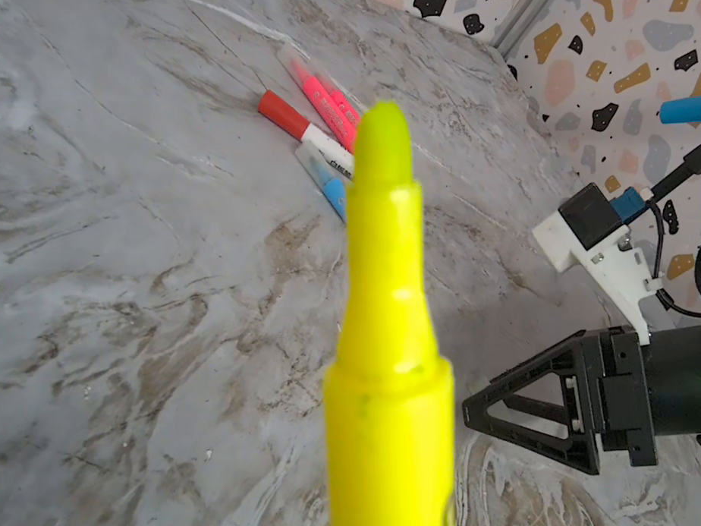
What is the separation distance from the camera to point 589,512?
346 millimetres

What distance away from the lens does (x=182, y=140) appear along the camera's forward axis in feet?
1.164

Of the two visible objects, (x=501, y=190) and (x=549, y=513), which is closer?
(x=549, y=513)

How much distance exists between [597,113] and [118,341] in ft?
2.348

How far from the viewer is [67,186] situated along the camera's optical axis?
11.56 inches

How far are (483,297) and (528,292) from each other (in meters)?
0.067

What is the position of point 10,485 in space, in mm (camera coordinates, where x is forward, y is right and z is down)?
(207, -129, 81)

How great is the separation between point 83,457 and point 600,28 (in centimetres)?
78.8

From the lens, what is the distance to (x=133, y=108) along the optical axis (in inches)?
13.70

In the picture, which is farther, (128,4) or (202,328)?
(128,4)

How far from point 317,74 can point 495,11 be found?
447mm

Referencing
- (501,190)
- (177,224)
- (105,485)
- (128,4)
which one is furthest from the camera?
(501,190)

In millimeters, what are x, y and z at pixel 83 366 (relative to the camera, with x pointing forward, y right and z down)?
(244, -119, 45)

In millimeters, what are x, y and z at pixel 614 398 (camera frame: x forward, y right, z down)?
(249, 138, 67)

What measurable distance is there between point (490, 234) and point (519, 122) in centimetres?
25.7

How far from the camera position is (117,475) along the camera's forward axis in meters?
0.225

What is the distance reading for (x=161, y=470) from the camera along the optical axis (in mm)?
234

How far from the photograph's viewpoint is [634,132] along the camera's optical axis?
69.4cm

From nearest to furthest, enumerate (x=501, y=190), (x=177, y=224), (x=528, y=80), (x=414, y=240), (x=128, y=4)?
(x=414, y=240) → (x=177, y=224) → (x=128, y=4) → (x=501, y=190) → (x=528, y=80)

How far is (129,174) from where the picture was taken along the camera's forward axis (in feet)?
1.041

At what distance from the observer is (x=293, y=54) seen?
46.2cm

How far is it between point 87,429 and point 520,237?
0.415 metres

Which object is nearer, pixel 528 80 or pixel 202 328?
pixel 202 328
